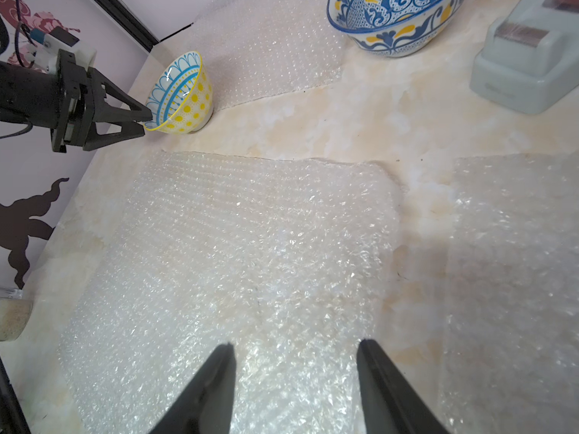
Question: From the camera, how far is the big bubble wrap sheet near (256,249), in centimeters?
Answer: 24.9 cm

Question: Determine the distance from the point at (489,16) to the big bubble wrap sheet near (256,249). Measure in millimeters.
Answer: 276 mm

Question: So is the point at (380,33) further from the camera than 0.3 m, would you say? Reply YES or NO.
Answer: NO

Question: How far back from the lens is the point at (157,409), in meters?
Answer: 0.242 m

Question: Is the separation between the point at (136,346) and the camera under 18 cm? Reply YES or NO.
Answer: NO

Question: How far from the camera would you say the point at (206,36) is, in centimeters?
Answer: 54.4 cm

